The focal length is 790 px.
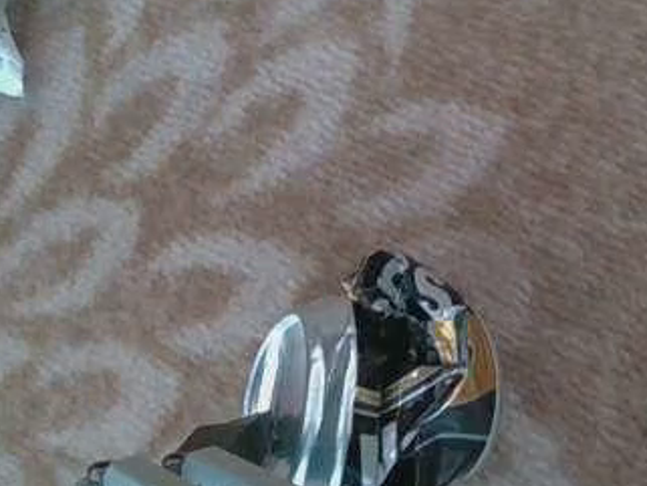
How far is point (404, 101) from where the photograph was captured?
0.24 meters

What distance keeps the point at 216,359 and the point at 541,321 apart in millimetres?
97

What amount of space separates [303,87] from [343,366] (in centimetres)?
9.9

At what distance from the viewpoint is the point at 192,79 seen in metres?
0.26

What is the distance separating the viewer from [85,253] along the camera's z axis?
26.2 centimetres

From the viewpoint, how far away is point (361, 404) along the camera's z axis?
18.6cm

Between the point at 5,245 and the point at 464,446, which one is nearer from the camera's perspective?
the point at 464,446

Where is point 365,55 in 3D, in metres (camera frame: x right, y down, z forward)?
(0.013, -0.058, 0.243)

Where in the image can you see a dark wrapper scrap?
(408, 370)

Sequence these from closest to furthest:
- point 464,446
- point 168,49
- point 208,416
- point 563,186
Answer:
1. point 464,446
2. point 563,186
3. point 208,416
4. point 168,49

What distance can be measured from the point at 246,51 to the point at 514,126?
8.9 centimetres

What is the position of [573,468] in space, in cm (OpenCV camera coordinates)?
(6.8, 6.1, 20.6)

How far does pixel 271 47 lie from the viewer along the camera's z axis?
0.25 metres

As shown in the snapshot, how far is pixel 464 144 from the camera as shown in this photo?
22.9cm

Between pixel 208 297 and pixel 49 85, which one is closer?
pixel 208 297

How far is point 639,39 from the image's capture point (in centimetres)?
21.8

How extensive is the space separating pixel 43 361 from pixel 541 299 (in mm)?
156

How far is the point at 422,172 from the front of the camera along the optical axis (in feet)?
0.76
